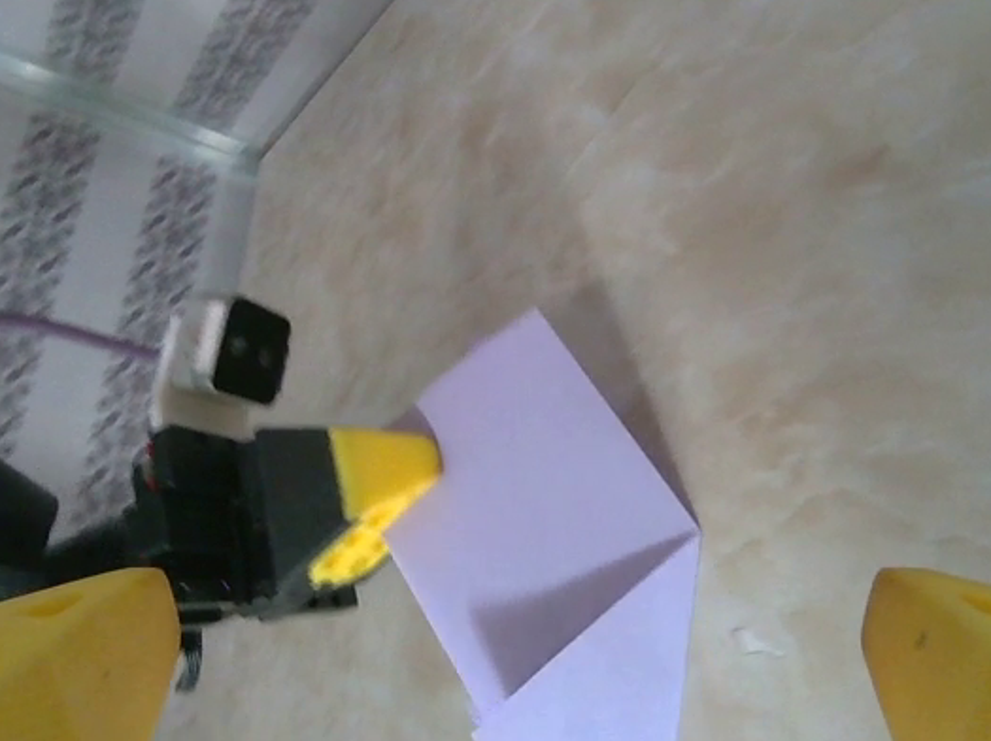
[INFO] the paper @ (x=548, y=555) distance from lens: 25 centimetres
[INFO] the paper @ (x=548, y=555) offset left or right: 1 centimetre to the right
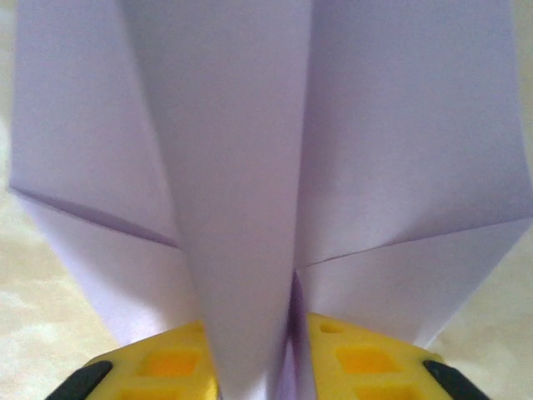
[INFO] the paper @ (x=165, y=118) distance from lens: 8 centimetres
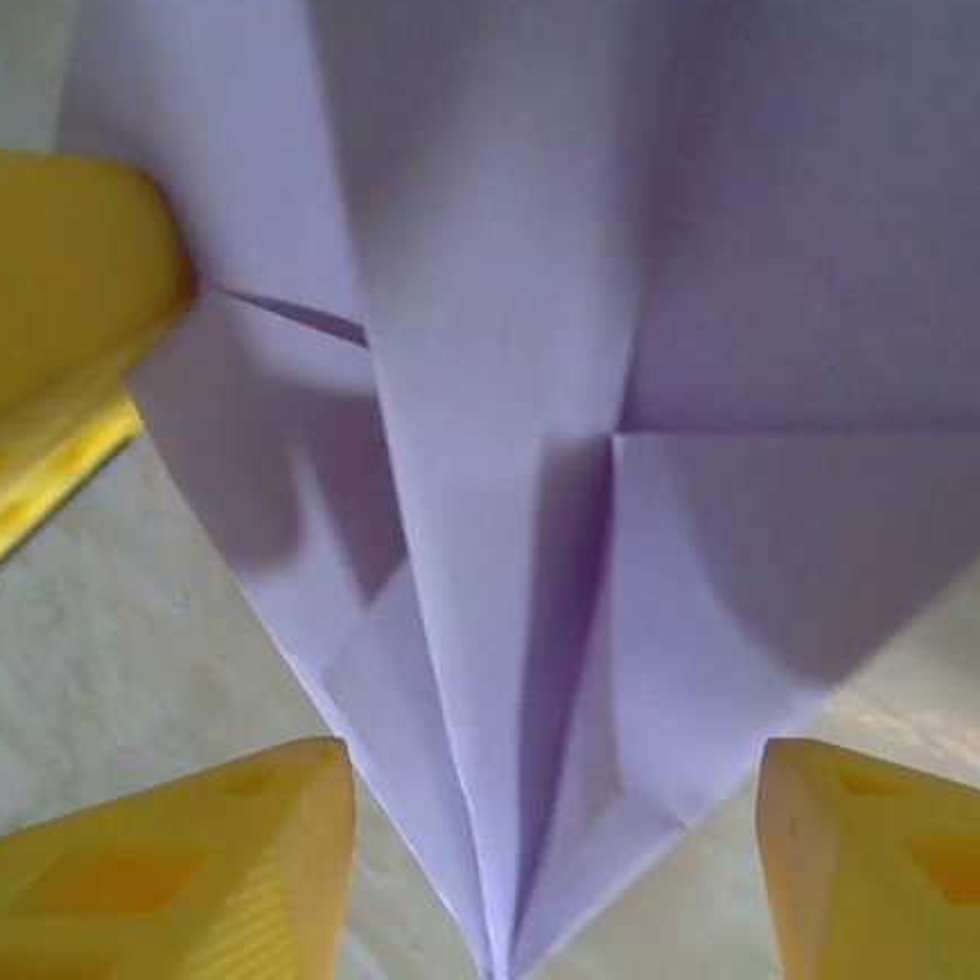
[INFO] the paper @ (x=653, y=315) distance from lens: 11 centimetres
